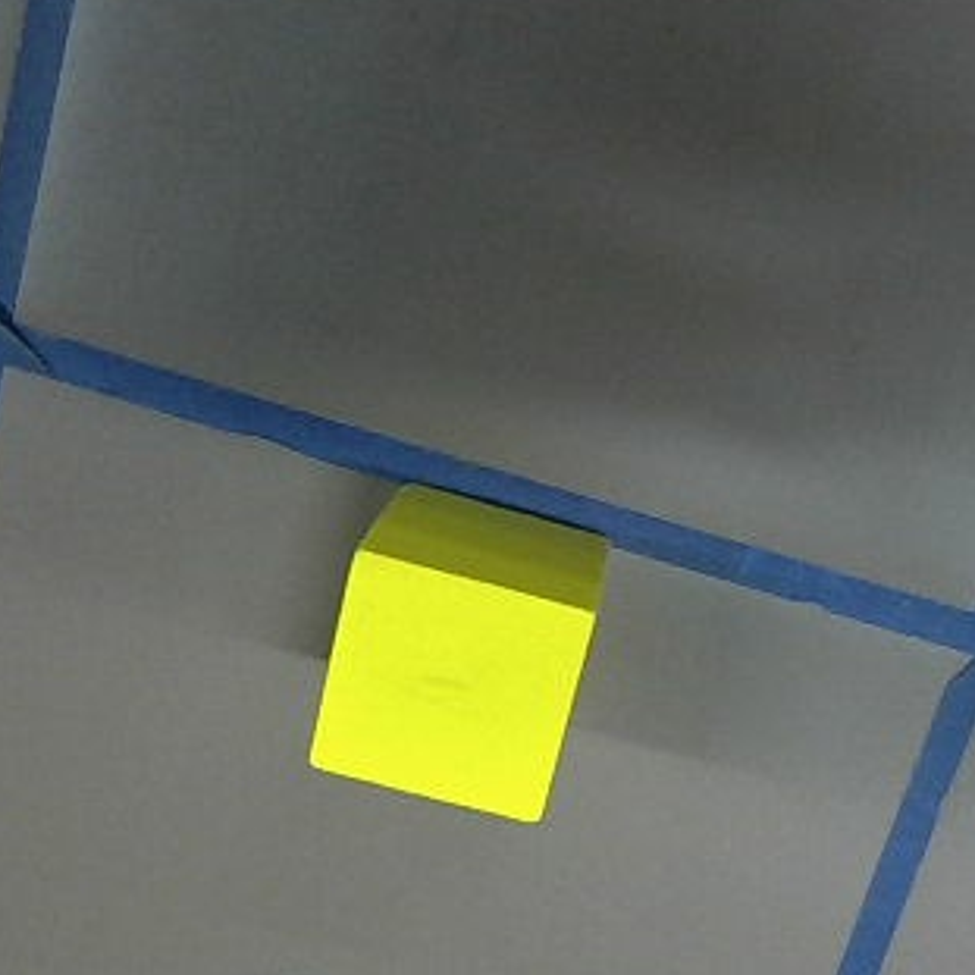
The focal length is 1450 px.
I'm wondering whether the block at (465, 619) is less wide than 20 mm.
Answer:
No
How far into the scene is the block at (465, 619), counting from the camera? Use a full sentence.
Answer:
The camera sees the block at (465, 619) at a depth of 273 mm.
